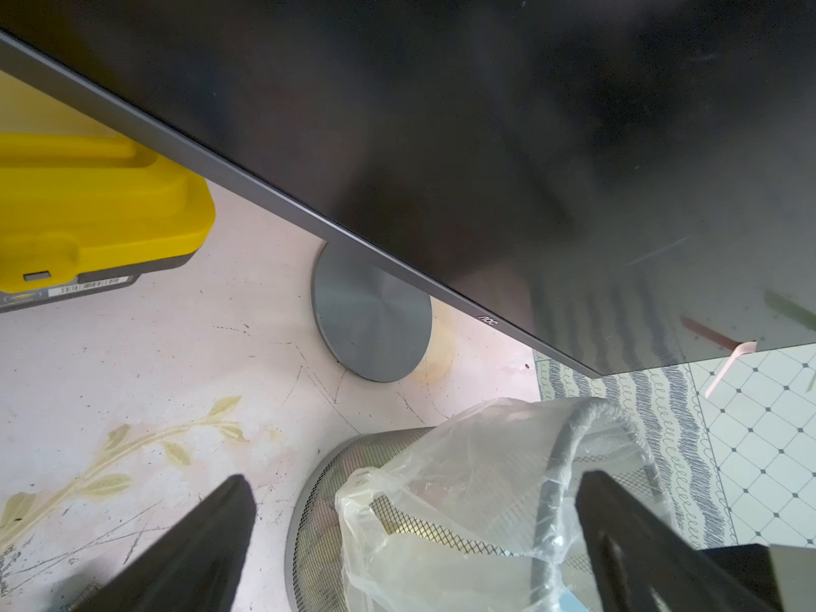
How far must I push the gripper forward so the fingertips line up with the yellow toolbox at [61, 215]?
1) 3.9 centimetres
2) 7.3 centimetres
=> 2
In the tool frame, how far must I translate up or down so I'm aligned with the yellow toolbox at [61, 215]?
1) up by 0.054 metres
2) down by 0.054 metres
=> 1
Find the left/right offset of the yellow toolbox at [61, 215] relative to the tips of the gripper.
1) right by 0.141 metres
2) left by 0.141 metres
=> 2
